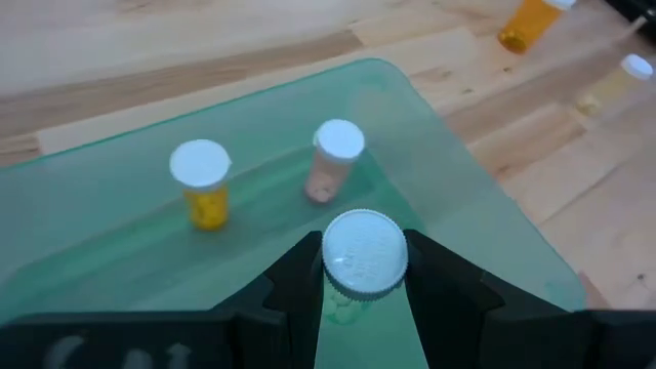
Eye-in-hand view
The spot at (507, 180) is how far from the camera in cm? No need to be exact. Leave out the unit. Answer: 29
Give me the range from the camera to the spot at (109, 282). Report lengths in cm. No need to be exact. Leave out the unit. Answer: 18
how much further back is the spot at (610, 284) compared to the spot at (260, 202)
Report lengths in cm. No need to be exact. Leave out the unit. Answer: 4
